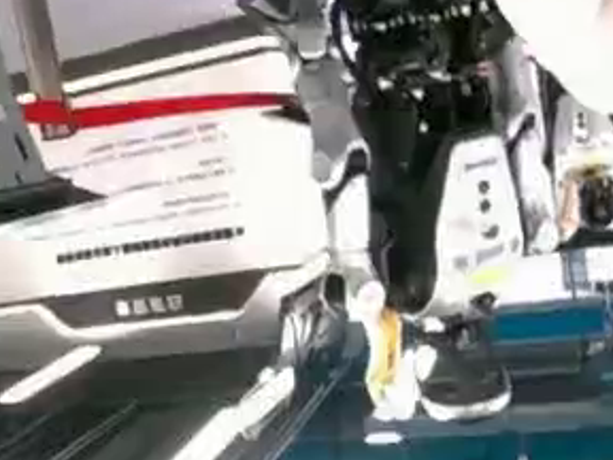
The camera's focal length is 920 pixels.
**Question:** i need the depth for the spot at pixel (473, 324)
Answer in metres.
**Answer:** ~2.29 m

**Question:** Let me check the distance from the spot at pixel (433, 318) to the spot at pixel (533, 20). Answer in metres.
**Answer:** ~1.37 m

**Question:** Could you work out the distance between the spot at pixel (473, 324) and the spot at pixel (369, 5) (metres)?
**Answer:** ~0.78 m

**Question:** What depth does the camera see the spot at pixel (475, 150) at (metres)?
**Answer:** ~2.11 m

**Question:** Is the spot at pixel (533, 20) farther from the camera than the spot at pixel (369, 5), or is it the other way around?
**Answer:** the spot at pixel (369, 5)

